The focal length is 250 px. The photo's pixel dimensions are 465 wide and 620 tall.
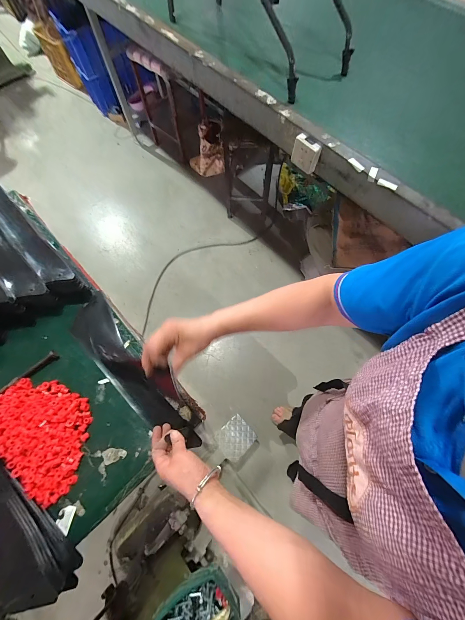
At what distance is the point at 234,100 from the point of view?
0.88 meters

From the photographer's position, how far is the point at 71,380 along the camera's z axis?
53.2 cm

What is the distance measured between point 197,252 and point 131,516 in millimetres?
1333

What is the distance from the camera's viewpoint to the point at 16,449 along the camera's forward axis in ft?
1.54

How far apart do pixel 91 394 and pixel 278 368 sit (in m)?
0.99

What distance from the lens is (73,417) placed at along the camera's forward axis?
496 millimetres

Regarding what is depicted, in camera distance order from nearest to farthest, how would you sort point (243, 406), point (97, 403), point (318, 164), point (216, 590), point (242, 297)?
point (216, 590)
point (97, 403)
point (318, 164)
point (243, 406)
point (242, 297)

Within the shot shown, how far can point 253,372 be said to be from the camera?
1.33 metres

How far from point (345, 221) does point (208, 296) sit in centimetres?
81.6

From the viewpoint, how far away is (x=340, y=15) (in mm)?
799

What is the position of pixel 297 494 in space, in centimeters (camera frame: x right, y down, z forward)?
(15.3, 43.2, 59.5)

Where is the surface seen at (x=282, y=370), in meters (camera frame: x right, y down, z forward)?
(0.266, 0.318, 1.340)

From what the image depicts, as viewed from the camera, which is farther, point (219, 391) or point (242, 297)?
point (242, 297)

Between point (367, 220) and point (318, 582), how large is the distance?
3.840 feet

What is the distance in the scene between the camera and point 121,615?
61.9 cm

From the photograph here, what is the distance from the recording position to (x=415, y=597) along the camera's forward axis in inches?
7.49

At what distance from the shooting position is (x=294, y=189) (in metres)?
1.65

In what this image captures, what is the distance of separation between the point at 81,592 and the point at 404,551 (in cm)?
139.4

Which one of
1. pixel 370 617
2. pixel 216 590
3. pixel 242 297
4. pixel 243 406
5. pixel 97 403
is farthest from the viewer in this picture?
pixel 242 297

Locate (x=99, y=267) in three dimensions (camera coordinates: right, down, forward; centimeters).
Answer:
(-80.1, -25.8, 153.3)

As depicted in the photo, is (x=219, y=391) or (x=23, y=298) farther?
(x=219, y=391)

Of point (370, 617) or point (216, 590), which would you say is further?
point (216, 590)

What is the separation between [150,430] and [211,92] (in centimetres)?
110.5
